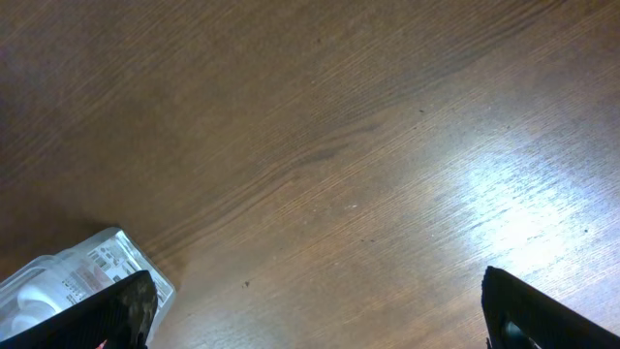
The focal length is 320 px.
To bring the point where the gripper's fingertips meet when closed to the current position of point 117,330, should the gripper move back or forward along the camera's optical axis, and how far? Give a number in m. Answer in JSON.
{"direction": "back", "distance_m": 0.025}

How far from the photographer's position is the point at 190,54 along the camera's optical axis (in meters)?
0.309

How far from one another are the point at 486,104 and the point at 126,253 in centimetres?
40.3

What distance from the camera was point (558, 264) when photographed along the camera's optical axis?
13.64 inches

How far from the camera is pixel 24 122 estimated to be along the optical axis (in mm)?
331

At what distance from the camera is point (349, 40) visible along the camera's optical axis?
0.300m

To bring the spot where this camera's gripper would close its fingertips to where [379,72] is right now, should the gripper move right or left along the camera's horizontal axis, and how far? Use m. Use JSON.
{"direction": "right", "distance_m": 0.071}

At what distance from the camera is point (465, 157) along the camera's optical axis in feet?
1.057

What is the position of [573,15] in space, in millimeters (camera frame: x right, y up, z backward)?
(247, 145, -288)

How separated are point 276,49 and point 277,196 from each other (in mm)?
149

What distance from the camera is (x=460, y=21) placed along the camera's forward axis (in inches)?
11.52

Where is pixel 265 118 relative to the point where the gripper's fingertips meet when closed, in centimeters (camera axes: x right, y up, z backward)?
(-4.2, 9.0, -22.6)

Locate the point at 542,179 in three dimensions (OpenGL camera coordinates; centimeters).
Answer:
(24.5, -0.7, -32.5)

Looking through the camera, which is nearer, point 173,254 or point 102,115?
point 102,115

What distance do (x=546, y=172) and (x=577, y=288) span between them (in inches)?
5.79

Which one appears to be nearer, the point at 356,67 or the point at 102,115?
the point at 356,67

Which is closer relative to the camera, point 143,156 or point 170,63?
point 170,63

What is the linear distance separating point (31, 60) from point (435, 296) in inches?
19.72

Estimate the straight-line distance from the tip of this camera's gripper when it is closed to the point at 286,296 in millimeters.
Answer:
297

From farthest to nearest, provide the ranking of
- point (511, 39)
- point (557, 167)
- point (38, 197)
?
point (38, 197), point (557, 167), point (511, 39)

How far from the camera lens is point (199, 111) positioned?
322mm

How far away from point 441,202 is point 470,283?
107 millimetres

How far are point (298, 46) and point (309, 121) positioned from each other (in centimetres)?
7.3

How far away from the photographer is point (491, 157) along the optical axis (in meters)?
0.321

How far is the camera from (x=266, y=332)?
1.255ft

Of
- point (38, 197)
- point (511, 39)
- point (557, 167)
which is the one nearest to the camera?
point (511, 39)

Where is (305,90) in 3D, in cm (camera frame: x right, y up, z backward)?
(-0.1, 8.2, -31.3)
